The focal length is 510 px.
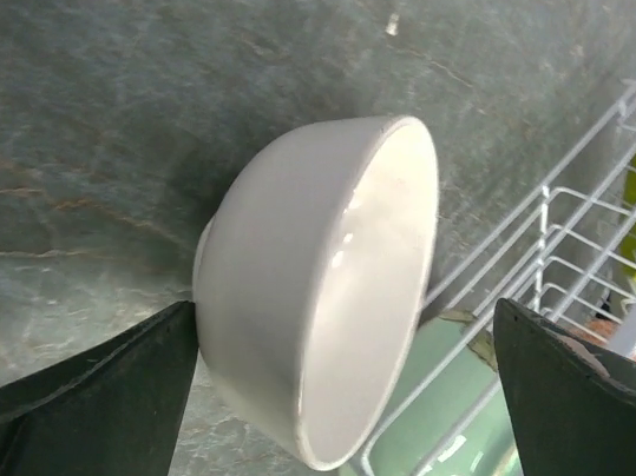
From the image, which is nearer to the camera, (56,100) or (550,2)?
(56,100)

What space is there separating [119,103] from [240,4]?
4.8 cm

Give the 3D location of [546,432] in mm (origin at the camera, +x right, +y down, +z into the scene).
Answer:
(49, 42, 104)

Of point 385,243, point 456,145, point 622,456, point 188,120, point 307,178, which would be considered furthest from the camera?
point 456,145

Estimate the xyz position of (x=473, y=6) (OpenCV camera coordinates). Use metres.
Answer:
(0.073, -0.108, 0.235)

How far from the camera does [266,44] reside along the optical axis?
0.169 metres

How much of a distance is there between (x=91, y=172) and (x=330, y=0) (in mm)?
100

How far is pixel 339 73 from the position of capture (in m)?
0.194

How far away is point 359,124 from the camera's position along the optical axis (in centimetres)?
14.0

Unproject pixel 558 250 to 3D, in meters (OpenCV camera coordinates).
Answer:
(0.216, 0.011, 0.443)

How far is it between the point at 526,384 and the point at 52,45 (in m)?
0.140

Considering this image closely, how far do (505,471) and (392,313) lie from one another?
3.94 inches

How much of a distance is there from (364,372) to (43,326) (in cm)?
11.2

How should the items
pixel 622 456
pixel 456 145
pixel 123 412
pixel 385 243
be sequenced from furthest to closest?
pixel 456 145 → pixel 385 243 → pixel 123 412 → pixel 622 456

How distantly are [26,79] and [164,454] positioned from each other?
9.6 centimetres

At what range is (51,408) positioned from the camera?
0.078 metres

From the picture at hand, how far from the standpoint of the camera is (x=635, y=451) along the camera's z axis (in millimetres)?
71

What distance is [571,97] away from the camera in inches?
13.67

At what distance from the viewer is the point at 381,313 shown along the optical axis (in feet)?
0.685

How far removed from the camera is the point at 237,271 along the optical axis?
0.414ft

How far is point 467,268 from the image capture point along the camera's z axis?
32.9cm

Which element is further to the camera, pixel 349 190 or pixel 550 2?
pixel 550 2

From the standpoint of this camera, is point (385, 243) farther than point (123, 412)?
Yes
